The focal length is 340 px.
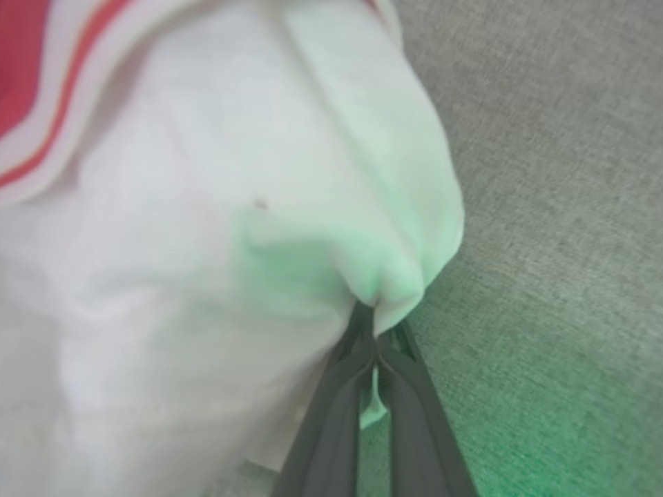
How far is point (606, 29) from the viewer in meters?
0.099

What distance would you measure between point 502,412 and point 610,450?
0.102 feet

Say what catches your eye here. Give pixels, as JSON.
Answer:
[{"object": "white sleeve", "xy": [236, 208]}]

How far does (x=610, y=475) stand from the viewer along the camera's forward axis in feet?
0.273

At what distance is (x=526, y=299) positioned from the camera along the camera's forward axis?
0.300ft

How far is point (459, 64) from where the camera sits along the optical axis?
0.103 meters

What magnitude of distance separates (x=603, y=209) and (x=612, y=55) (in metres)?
0.051

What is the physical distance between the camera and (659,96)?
9.3 centimetres

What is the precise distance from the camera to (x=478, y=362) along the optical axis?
0.092 meters

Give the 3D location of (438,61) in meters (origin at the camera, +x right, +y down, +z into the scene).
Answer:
(0.034, -0.059, 0.104)

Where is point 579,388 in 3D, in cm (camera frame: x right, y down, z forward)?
(6.8, 3.9, 8.7)

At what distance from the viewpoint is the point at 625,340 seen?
8.6 cm

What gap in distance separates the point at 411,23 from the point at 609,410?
5.08 inches

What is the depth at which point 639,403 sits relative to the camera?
3.31 inches

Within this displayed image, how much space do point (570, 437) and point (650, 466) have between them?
0.024m
